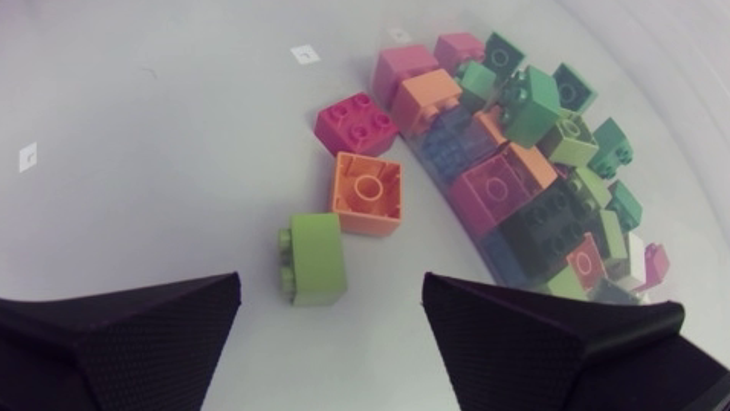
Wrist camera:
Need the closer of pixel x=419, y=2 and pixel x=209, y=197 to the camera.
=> Pixel x=419, y=2
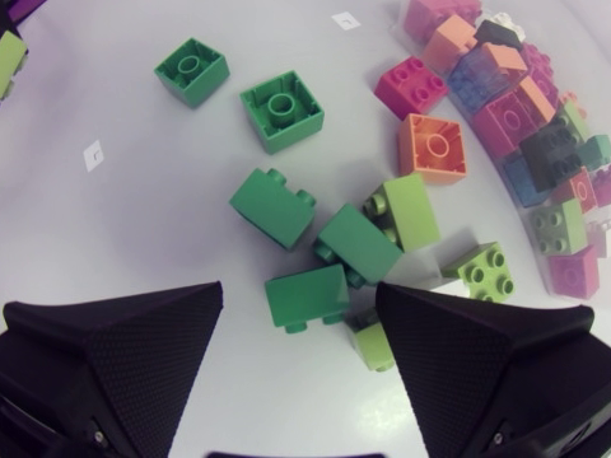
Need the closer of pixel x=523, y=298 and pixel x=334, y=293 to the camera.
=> Pixel x=334, y=293
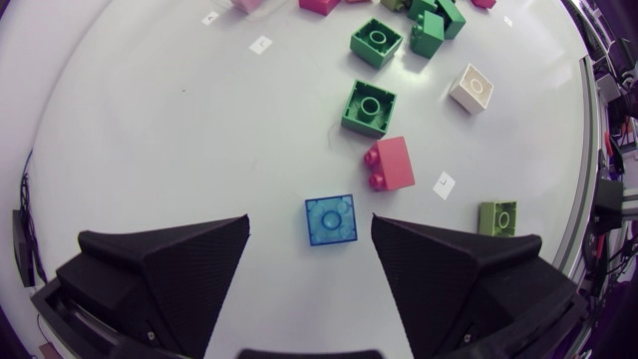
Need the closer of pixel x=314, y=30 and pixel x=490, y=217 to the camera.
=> Pixel x=490, y=217
